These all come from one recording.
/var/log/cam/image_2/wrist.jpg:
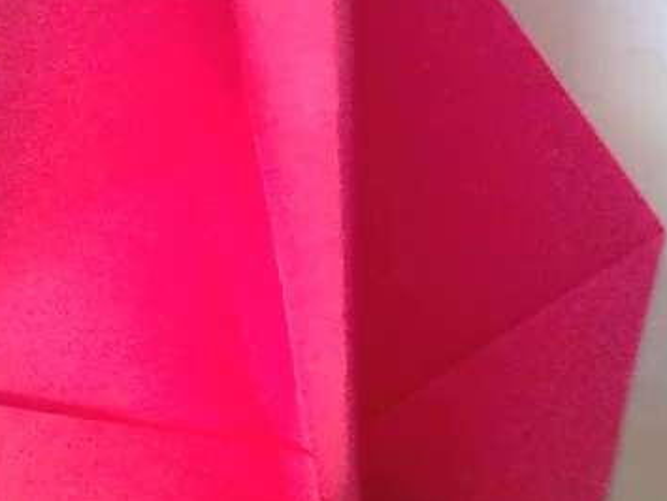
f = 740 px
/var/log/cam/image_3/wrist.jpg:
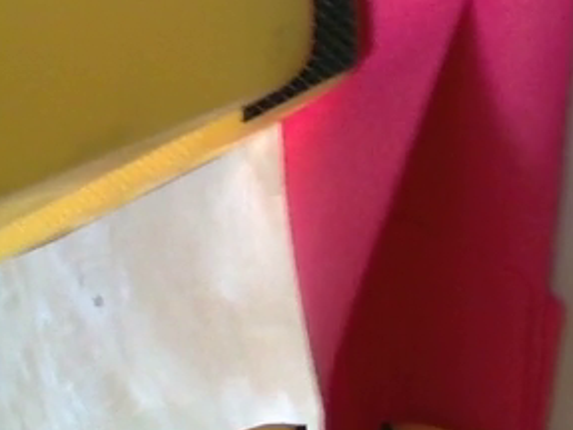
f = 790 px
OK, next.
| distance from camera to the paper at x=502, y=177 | 7.8 centimeters |
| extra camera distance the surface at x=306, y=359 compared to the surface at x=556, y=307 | 4.0 centimeters |
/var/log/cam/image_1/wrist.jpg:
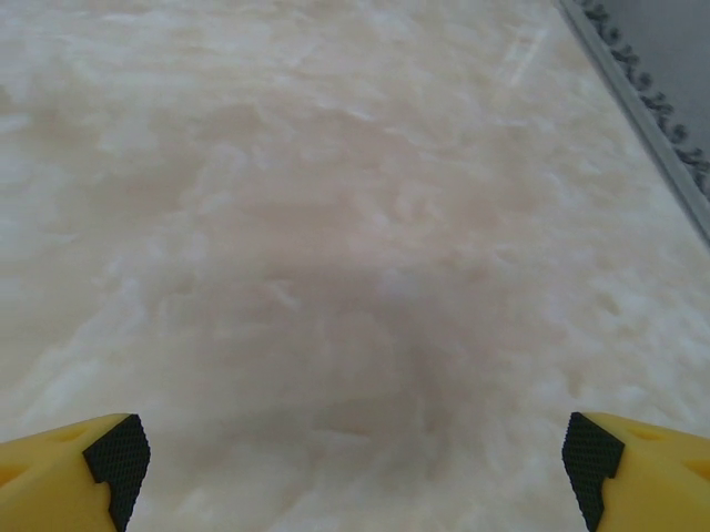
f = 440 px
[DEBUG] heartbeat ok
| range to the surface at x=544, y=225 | 23.6 centimeters |
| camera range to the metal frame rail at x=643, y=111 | 30.8 centimeters |
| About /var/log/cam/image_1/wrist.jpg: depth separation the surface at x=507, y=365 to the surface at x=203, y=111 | 3.9 centimeters |
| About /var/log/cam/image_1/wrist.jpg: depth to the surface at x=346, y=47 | 27.8 centimeters |
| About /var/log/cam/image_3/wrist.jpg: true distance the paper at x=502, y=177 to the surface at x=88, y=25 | 4.5 centimeters |
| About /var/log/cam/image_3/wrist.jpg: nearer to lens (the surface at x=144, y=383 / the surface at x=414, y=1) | the surface at x=414, y=1 |
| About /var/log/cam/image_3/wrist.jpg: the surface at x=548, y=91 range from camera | 7.3 centimeters |
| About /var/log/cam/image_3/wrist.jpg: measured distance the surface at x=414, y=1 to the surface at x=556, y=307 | 3.6 centimeters |
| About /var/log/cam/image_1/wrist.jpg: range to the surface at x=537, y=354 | 20.0 centimeters |
